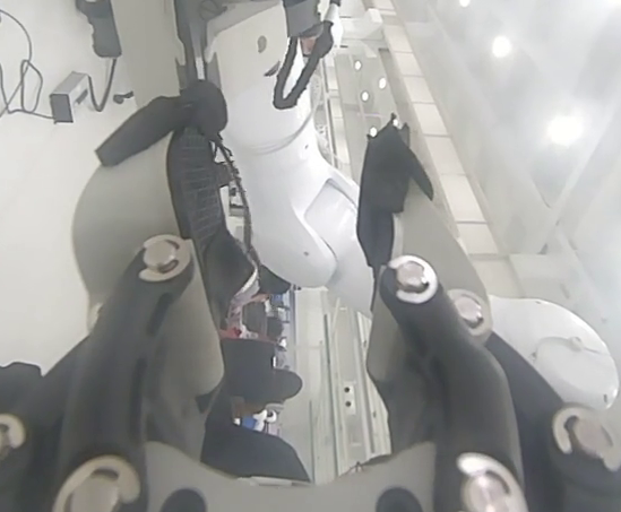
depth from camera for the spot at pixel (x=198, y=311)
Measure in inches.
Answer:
around 3.8 in
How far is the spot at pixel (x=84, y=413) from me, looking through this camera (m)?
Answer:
around 0.074 m
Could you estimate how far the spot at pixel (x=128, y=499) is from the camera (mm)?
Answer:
around 65 mm
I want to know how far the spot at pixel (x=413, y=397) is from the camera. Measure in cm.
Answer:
around 8.9 cm
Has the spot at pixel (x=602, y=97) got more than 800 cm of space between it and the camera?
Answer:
no
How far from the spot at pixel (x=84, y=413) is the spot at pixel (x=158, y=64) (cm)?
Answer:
around 9.8 cm
